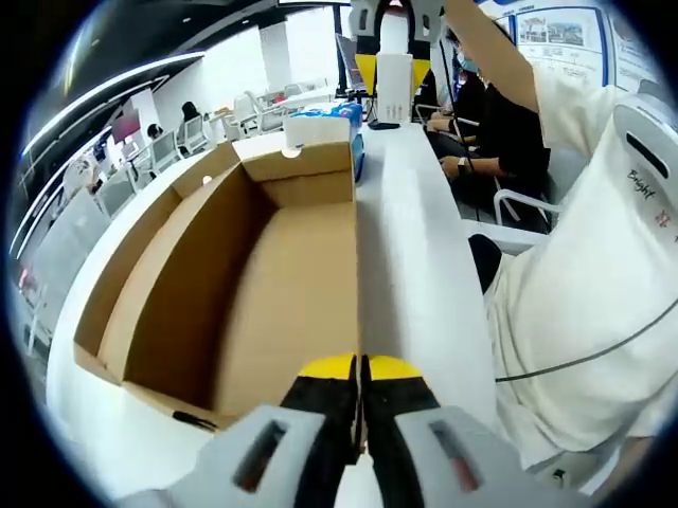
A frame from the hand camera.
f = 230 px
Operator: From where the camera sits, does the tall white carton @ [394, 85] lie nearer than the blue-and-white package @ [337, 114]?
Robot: Yes.
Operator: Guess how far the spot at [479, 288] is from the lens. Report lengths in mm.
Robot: It's 202 millimeters away.
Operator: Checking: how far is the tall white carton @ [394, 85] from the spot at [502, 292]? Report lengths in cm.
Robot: Around 28.9 centimeters.
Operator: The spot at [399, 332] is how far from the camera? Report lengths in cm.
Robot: Around 18.1 centimeters.
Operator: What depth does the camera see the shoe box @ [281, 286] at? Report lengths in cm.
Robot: I'd estimate 22.0 centimeters.
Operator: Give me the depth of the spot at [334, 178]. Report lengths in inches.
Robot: It's roughly 11.1 inches from the lens.
